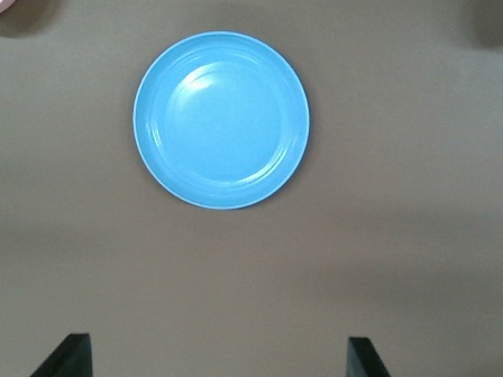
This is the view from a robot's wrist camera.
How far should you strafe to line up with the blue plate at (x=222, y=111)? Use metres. left by 0.020
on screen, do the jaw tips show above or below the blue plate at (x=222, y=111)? below
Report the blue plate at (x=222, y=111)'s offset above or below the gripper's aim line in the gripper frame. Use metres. up by 0.109
